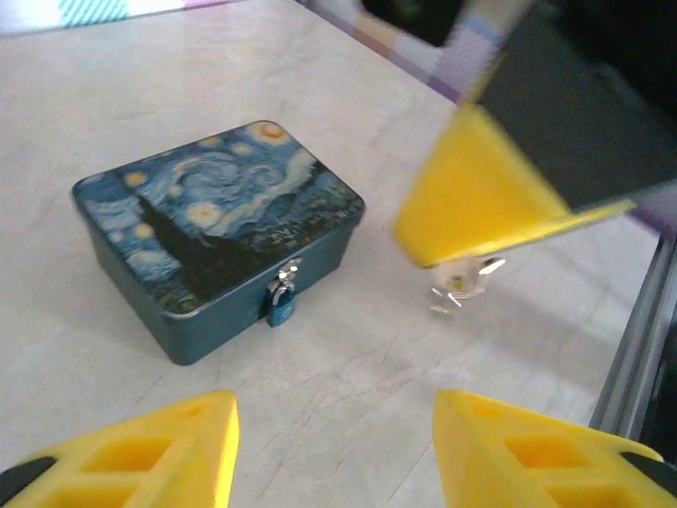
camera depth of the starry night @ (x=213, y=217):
0.282 meters.
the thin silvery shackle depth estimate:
0.299 meters.
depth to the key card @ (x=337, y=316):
Not in view.
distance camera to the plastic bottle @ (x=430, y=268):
Plastic bottle not found.
